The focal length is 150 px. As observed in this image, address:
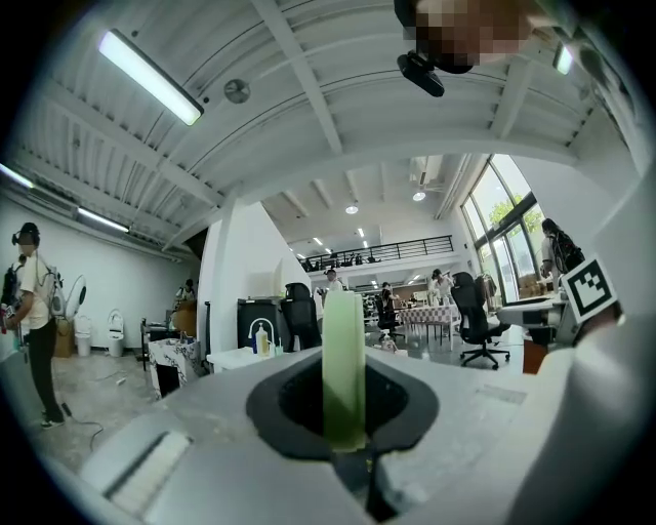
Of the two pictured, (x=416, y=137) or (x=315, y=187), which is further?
(x=315, y=187)

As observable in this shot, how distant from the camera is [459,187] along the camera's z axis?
4256 mm

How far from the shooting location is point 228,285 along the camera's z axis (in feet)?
5.13

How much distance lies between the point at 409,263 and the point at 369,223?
2.59 meters

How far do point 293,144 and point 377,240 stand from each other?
20.929 ft

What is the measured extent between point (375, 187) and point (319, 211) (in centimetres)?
310.0

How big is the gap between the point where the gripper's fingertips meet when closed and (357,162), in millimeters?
1758

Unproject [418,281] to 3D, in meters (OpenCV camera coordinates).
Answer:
(4.276, 0.753, 7.082)

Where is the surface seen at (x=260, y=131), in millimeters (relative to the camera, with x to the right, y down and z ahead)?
(-729, -1367, 1182)

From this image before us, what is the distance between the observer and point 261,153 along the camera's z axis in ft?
4.70

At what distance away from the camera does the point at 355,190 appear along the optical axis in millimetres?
6435

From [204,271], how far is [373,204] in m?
7.12

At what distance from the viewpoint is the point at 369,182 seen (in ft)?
19.62

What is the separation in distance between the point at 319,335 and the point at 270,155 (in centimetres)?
201.5

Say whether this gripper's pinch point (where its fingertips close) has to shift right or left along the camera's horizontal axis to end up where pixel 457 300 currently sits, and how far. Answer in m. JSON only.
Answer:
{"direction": "right", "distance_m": 1.543}

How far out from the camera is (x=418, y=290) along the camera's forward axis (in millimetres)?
7005

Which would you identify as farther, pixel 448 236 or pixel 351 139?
pixel 448 236

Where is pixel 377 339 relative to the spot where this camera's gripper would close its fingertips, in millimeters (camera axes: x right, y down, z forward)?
(1128, 1812, 3496)

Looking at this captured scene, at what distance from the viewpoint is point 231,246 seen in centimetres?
165.8

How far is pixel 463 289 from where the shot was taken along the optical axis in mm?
1445

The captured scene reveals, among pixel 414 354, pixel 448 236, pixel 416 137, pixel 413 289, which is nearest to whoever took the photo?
pixel 416 137

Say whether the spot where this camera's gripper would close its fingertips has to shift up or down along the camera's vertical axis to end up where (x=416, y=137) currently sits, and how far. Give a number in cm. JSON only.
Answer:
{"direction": "up", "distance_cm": 133.2}

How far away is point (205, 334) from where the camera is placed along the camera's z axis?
1.80 m

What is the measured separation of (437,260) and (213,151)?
744.5cm

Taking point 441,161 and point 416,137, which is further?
point 441,161

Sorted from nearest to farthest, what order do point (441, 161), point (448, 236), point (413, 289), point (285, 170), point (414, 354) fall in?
point (285, 170), point (414, 354), point (441, 161), point (448, 236), point (413, 289)

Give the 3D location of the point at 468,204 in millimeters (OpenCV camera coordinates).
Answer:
(5200, -2369, 4518)
